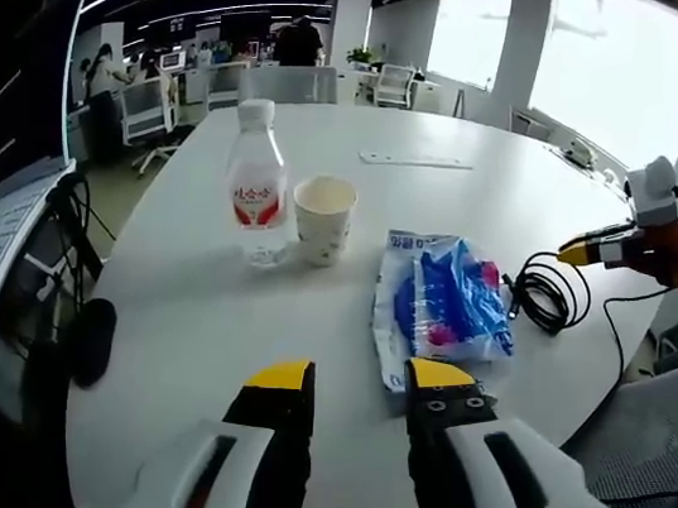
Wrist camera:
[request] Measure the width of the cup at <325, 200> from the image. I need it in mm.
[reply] around 51 mm
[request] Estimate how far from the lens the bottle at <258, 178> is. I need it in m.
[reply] around 0.214 m
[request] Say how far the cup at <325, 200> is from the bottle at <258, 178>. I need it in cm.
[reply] around 9.8 cm
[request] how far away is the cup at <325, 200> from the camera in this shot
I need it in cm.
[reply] around 30.0 cm
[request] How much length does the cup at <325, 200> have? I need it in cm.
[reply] around 10.0 cm
